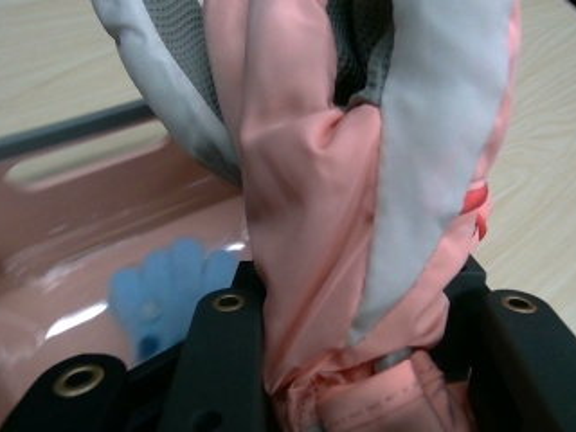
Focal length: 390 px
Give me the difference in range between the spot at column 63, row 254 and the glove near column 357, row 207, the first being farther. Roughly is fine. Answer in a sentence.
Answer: The gap is 185 millimeters.
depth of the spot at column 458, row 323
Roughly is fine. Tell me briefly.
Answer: Maybe 77 millimeters.
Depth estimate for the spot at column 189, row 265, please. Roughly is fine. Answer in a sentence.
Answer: The depth is 248 millimeters.
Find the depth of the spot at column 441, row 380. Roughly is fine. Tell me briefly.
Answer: About 72 millimeters.
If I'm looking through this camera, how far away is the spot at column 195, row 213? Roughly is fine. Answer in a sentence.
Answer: The spot at column 195, row 213 sits about 281 millimeters away.
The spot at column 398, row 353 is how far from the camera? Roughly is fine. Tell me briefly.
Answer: Roughly 73 millimeters from the viewpoint.
